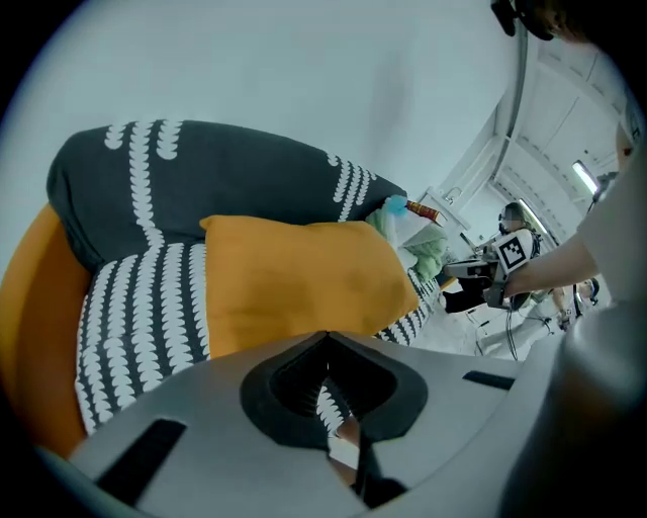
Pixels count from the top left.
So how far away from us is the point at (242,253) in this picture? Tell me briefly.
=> Approximately 23 centimetres.
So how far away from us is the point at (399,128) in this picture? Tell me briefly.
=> Approximately 54 centimetres.
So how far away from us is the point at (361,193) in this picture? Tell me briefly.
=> Approximately 63 centimetres.
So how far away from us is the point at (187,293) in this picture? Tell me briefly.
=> Approximately 24 centimetres.
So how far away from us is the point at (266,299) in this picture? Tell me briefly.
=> Approximately 22 centimetres.
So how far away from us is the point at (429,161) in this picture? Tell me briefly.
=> Approximately 84 centimetres.
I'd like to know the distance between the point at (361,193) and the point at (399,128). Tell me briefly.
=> Approximately 38 centimetres.
